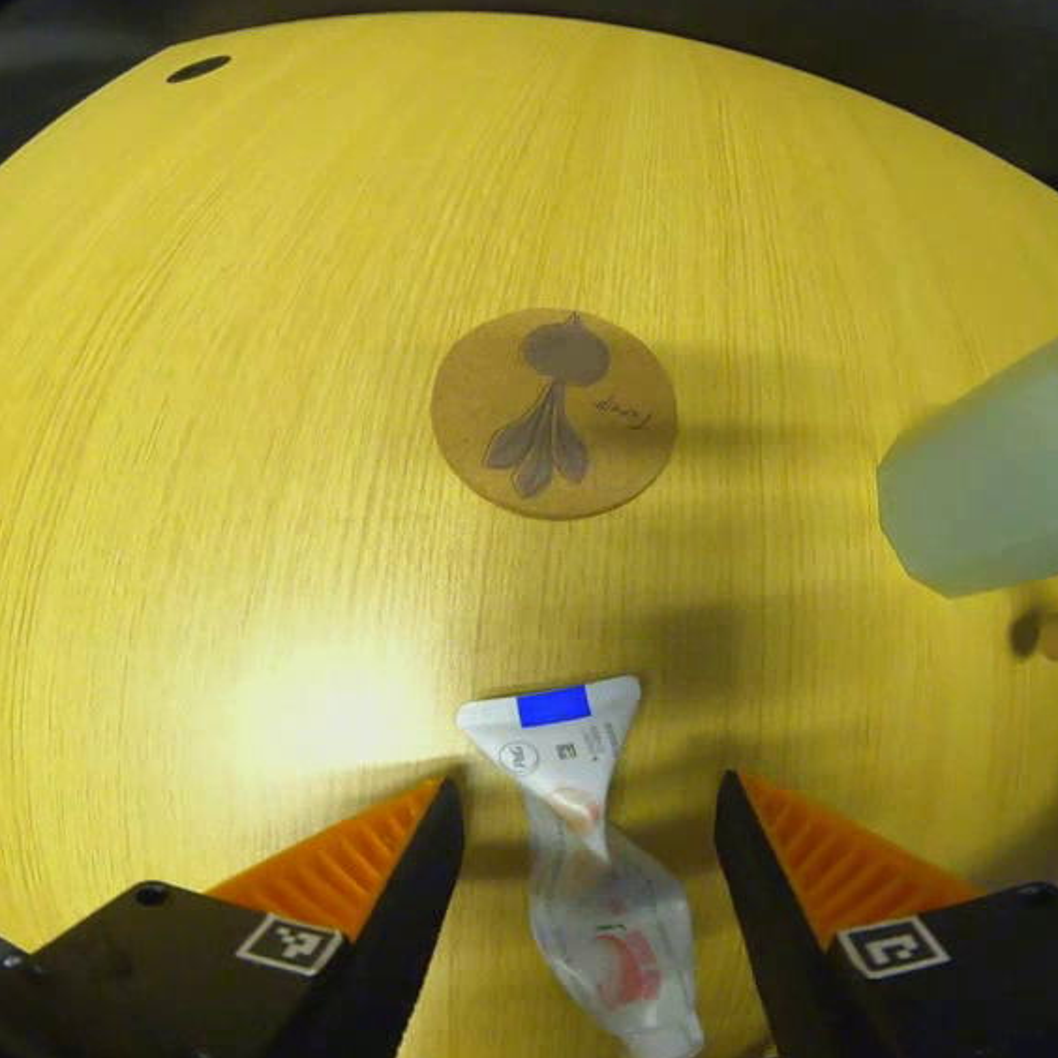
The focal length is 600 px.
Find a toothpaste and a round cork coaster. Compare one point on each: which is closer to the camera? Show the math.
Toothpaste: at (608, 903), depth ≈ 11.7 cm
Round cork coaster: at (550, 391), depth ≈ 17.4 cm
Comparison: 11.7 < 17.4
Closer to the camera: toothpaste
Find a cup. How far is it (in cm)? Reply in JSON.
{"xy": [1034, 481], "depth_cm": 12.1}
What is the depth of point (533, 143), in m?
0.21
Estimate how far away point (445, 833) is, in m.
0.12
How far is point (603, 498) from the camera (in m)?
0.17
